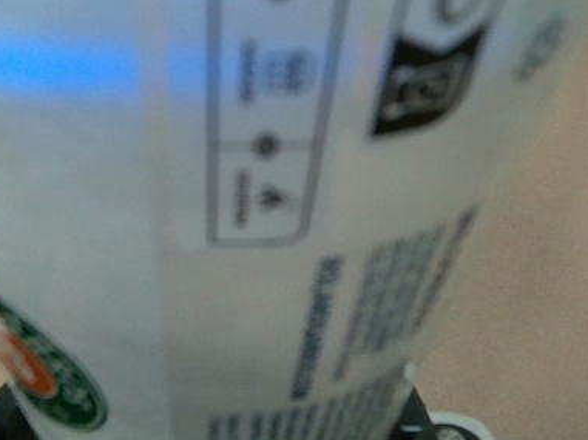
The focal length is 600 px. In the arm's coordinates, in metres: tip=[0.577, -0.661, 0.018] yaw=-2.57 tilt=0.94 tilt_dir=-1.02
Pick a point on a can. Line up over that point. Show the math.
Can: at (221, 98)
Where the gripper would land: (218, 421)
Error right in the picture ~ 0.005 m
Error up in the picture ~ -0.041 m (measured in the arm's xy plane; from this camera angle, the point appears above the landing spot)
Picture right, in the arm's axes = (cos(yaw), sin(yaw)) = (cos(-2.57), sin(-2.57)) = (-0.841, -0.541)
Picture up, in the arm's axes = (-sin(yaw), cos(yaw)) = (0.541, -0.841)
Move = error right * picture right + error up * picture up = 0.005 * (-0.841, -0.541) + (-0.041) * (0.541, -0.841) = (-0.026, 0.032) m
Goal = tip + move = (0.577, -0.661) + (-0.026, 0.032) = (0.551, -0.629) m
Distance to move = sqrt((-0.026)**2 + 0.032**2) = 0.041 m
Lined up before moving (within 0.02 m)? 0.041 >= 0.02, so no
